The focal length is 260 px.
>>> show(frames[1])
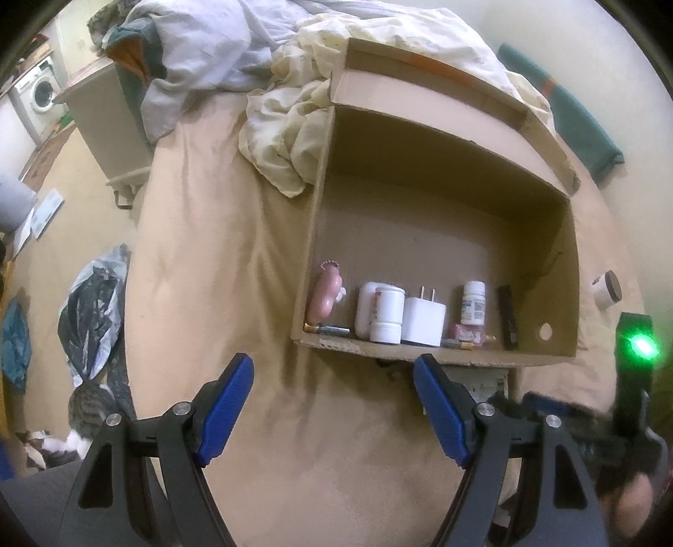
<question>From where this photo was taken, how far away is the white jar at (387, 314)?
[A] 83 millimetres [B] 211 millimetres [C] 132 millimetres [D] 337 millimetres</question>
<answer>B</answer>
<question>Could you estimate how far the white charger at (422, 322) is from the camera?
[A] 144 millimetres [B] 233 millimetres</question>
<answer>B</answer>
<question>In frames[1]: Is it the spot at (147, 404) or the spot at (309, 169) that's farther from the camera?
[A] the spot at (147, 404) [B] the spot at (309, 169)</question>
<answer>B</answer>
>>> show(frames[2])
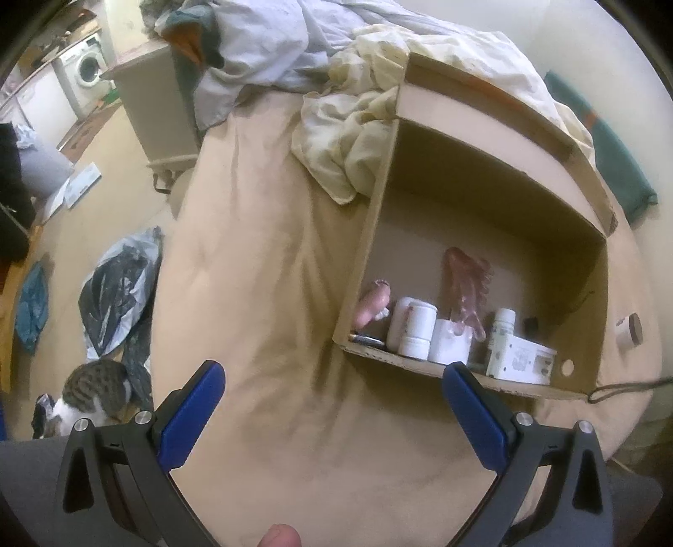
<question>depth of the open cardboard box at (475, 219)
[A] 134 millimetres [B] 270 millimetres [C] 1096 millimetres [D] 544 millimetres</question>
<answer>B</answer>
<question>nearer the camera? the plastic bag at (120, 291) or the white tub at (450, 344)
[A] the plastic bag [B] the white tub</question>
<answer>B</answer>
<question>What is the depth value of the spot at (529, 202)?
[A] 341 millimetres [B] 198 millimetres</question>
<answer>B</answer>
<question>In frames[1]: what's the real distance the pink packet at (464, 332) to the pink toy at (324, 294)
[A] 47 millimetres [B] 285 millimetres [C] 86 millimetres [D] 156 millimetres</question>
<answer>D</answer>
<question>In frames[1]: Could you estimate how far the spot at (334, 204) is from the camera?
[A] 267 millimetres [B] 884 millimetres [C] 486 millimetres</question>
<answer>A</answer>
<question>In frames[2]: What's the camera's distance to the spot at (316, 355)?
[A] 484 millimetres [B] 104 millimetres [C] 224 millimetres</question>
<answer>C</answer>
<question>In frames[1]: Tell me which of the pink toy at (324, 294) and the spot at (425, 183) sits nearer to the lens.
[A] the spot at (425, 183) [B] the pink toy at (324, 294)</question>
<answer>B</answer>
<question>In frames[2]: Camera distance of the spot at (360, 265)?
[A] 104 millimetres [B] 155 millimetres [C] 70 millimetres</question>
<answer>B</answer>
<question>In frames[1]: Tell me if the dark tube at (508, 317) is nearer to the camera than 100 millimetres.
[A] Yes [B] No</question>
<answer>B</answer>
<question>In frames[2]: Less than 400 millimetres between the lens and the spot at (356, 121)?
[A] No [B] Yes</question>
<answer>B</answer>
